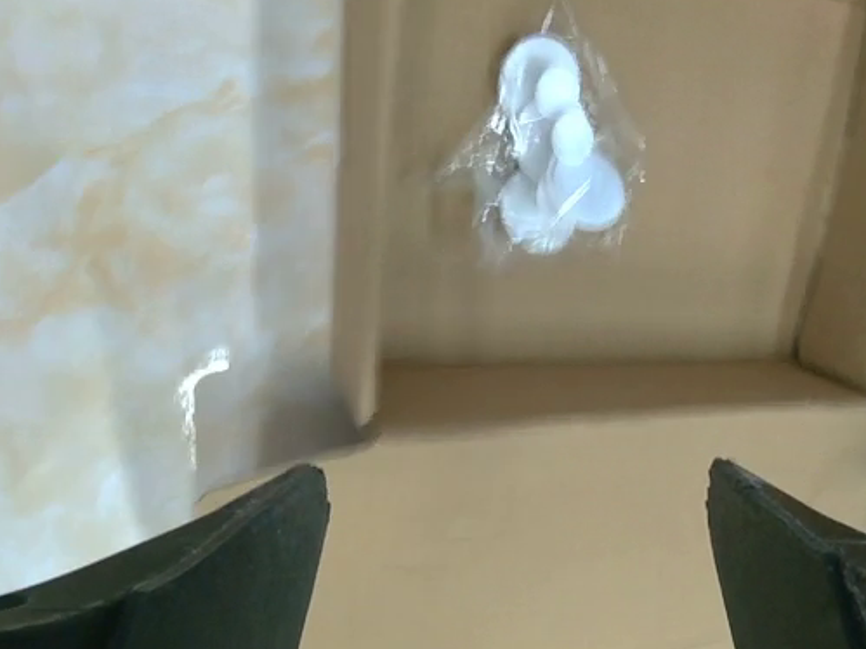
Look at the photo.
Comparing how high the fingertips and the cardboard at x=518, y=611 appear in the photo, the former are higher.
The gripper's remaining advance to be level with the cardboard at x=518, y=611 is 4.6 cm.
